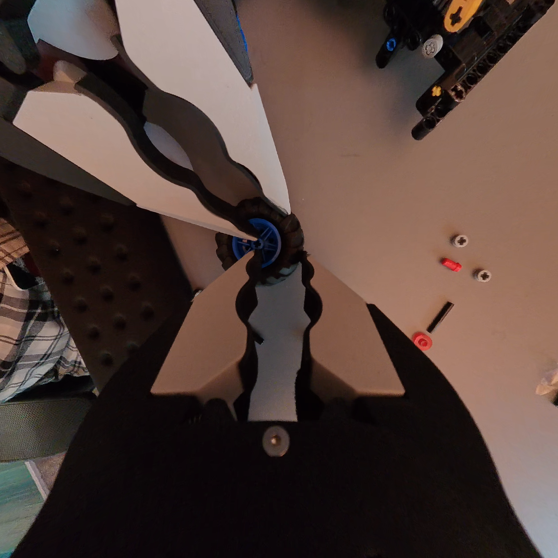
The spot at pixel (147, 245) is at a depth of 16.0 centimeters.
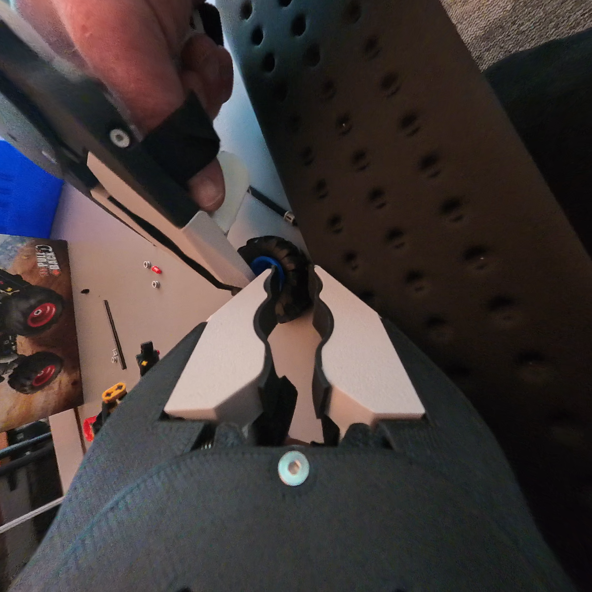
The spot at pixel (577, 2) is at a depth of 55.3 centimeters.
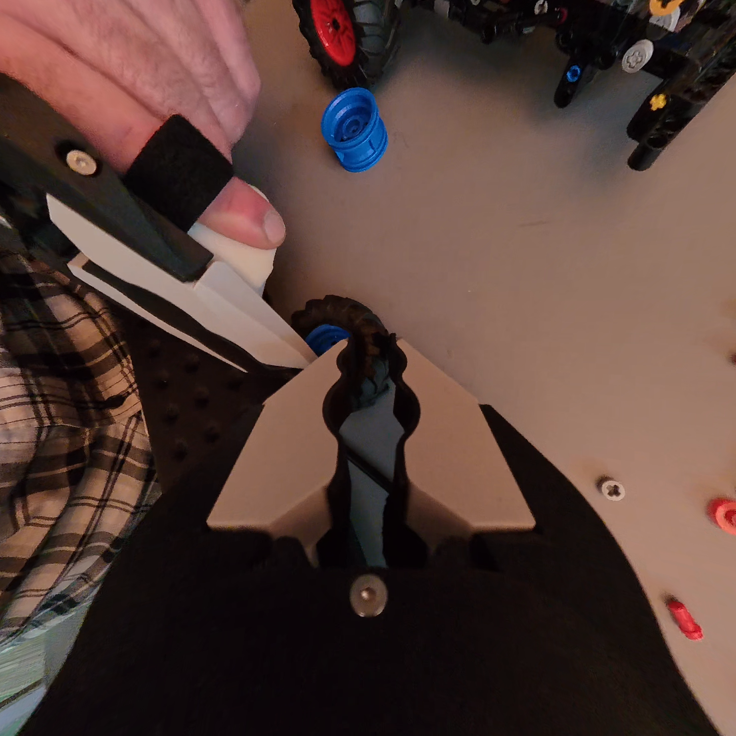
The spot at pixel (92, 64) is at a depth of 9.1 centimeters.
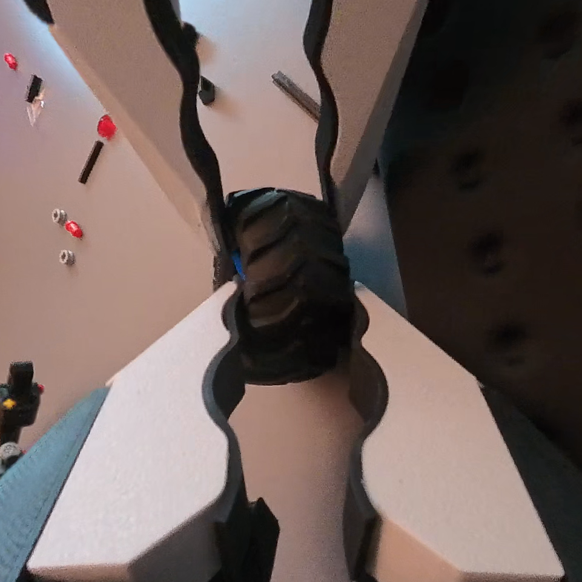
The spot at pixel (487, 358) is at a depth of 10.6 centimeters.
